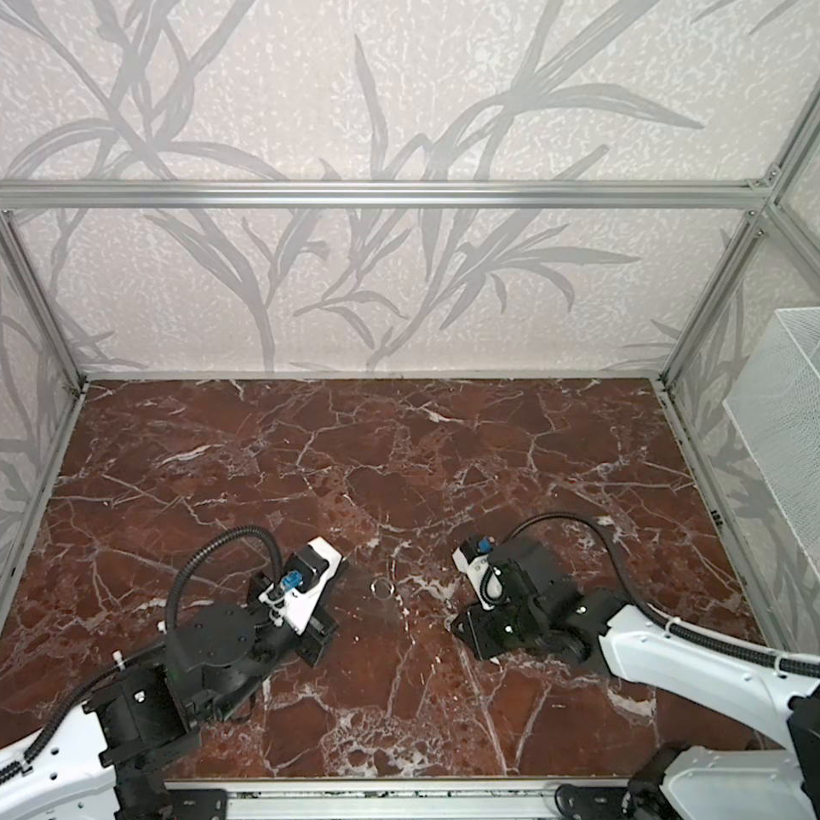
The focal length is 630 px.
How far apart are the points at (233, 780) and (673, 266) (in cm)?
106.9
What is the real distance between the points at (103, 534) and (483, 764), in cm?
66.0
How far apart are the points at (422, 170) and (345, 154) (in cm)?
12.2
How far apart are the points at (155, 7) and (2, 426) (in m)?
0.671
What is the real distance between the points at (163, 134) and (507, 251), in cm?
58.1
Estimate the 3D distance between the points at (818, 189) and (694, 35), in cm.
29.2
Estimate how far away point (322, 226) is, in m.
1.032
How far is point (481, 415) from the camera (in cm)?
118.3
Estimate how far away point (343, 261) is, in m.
1.087
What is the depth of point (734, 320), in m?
1.098
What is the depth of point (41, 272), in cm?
108.0
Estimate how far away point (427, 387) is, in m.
1.226
